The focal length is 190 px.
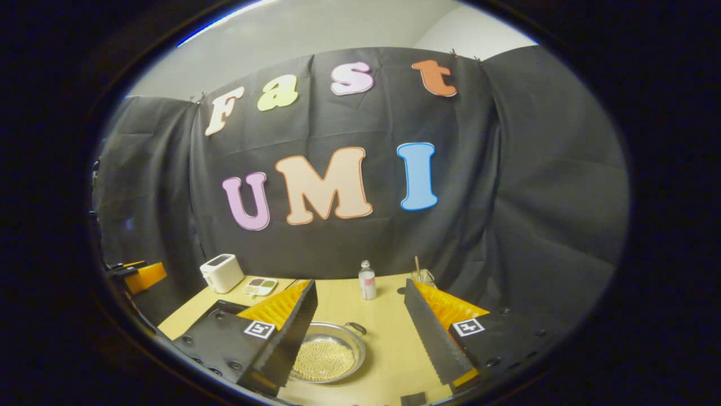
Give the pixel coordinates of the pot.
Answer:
(329, 354)

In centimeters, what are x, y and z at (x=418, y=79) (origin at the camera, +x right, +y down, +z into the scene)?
(25.8, -65.1, 58.7)

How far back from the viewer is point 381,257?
0.784m

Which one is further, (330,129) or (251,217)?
(251,217)

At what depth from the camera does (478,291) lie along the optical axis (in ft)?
2.463

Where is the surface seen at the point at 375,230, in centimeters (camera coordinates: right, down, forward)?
(6.1, 10.9, 75.4)

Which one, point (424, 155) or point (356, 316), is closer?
point (356, 316)

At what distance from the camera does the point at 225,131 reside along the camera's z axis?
60.2cm

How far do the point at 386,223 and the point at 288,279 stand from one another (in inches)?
23.52

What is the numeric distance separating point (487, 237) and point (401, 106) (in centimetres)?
81.6

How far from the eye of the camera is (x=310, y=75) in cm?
58.0

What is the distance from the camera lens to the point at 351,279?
0.790 metres

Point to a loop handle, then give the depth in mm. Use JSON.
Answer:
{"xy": [356, 326], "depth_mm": 431}

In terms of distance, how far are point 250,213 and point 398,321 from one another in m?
0.799

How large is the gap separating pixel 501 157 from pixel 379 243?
75.9 centimetres

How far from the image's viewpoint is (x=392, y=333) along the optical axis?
423 mm

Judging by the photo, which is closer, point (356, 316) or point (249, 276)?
point (356, 316)

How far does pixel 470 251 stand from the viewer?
786mm

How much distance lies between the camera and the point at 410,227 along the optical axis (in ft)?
2.477
